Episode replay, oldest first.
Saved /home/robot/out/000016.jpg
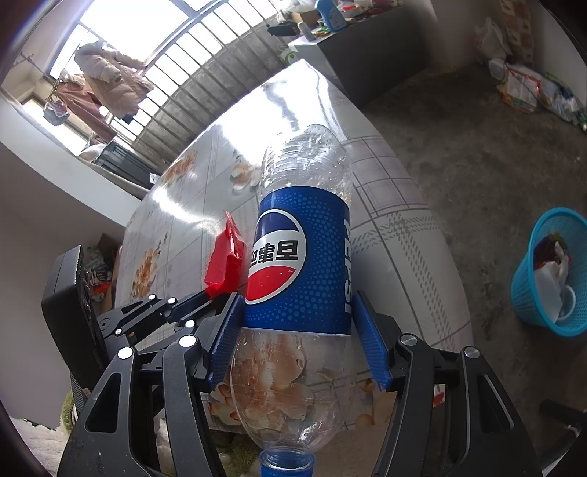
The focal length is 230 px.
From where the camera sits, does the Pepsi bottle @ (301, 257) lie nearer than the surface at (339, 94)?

yep

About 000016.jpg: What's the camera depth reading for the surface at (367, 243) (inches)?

6.1 inches

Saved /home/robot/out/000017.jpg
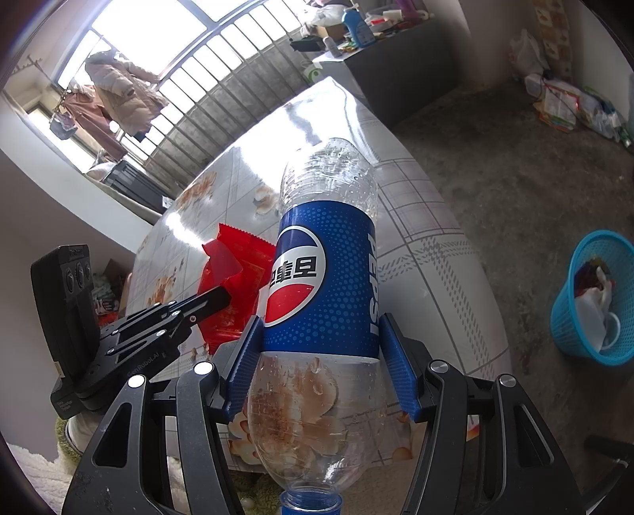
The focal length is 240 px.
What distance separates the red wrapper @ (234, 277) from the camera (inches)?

7.1 inches

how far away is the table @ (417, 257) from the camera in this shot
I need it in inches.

6.2 inches

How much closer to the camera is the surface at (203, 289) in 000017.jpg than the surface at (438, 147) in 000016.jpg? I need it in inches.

18.0 inches

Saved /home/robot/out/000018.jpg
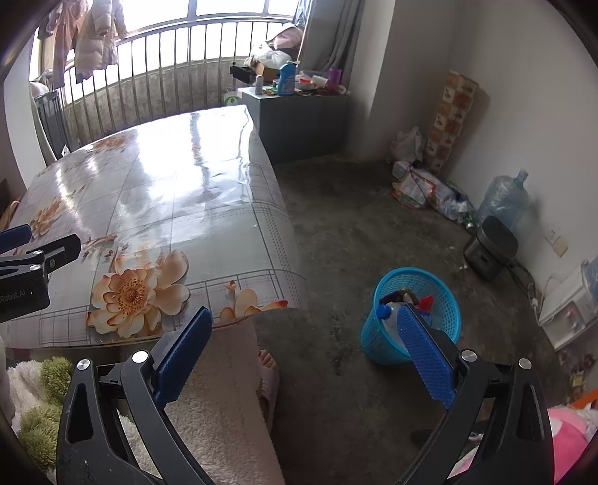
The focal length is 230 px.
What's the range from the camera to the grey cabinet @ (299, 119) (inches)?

42.2 inches

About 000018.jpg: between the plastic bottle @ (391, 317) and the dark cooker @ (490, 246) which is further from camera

the dark cooker

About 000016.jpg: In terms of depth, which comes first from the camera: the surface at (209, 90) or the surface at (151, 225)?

the surface at (151, 225)

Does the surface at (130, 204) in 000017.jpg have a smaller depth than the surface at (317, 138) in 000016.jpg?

nope

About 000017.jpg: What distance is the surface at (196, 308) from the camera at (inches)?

6.3 inches

